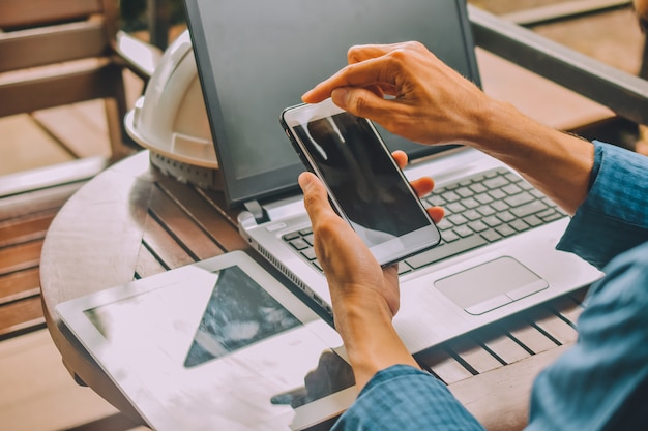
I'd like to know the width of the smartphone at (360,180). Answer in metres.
0.063 m
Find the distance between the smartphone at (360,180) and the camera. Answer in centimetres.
94.0 cm
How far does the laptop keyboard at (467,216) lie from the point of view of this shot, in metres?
1.046 m
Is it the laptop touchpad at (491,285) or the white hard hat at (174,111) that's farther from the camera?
the white hard hat
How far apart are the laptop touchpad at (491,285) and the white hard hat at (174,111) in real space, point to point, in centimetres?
36.2 cm
